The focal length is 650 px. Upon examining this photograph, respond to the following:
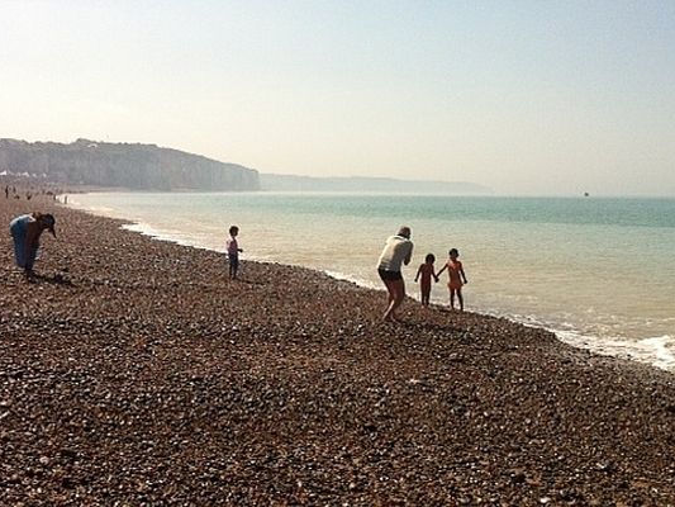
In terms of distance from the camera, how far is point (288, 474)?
619 cm

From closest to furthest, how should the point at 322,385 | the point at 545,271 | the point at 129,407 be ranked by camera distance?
the point at 129,407 → the point at 322,385 → the point at 545,271

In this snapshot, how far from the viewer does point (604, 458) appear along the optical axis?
7167mm

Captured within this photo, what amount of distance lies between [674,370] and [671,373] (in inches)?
13.6

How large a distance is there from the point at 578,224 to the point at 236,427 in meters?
69.4

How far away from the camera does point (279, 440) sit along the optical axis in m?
7.04

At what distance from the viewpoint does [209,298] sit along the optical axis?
50.3 ft

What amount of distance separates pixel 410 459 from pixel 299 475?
4.15ft

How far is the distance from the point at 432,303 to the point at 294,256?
13.2 metres

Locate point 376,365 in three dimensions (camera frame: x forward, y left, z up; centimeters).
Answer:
(1023, -61, -175)

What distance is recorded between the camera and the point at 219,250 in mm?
29858

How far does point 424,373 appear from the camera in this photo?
32.6 ft

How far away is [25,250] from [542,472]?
13.8 metres

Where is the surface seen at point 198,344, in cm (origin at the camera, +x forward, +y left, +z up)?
(1062, 225, -146)

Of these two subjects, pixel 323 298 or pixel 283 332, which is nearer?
pixel 283 332

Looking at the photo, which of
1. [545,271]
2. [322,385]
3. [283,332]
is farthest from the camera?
[545,271]

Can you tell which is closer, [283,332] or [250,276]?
[283,332]

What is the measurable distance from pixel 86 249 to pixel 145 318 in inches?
533

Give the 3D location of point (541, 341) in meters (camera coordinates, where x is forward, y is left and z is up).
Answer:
(13.24, -4.14, -1.79)

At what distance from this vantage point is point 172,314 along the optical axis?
12.9 meters

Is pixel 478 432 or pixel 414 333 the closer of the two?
pixel 478 432

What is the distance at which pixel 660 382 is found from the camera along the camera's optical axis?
35.1 feet

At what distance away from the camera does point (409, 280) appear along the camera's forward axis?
2270cm
